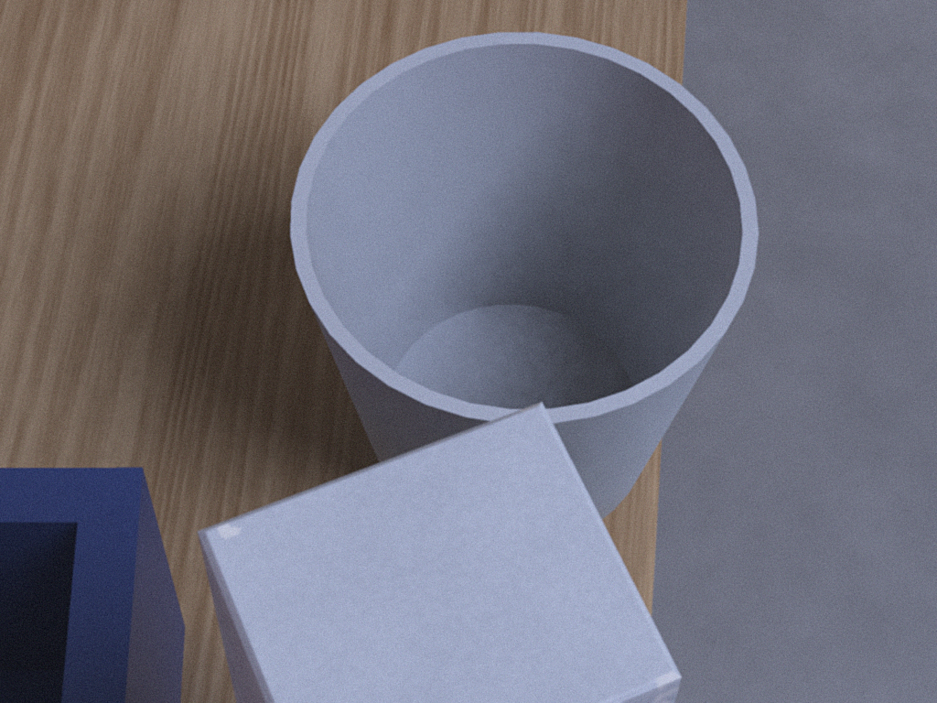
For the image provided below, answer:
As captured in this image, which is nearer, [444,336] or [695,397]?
[444,336]

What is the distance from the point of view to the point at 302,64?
0.527 m

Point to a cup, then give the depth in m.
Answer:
[523, 246], 0.473 m

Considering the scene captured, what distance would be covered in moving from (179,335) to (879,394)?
948 mm

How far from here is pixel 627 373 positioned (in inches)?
18.89

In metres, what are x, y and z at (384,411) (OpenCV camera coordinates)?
(-0.016, 0.011, 0.407)

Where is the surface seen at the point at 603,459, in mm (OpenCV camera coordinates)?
(26, 21, 415)

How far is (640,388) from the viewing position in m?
0.388

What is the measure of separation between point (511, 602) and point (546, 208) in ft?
0.748

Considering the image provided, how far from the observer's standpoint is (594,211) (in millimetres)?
458

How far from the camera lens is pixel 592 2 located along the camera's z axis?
0.538m

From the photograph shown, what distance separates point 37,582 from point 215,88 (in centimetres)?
16.1

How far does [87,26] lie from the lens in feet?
1.745

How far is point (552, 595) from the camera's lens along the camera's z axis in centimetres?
24.3

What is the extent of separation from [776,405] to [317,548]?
45.09 inches

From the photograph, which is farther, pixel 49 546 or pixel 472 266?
pixel 472 266

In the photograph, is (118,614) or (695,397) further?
(695,397)

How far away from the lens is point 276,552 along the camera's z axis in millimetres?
246
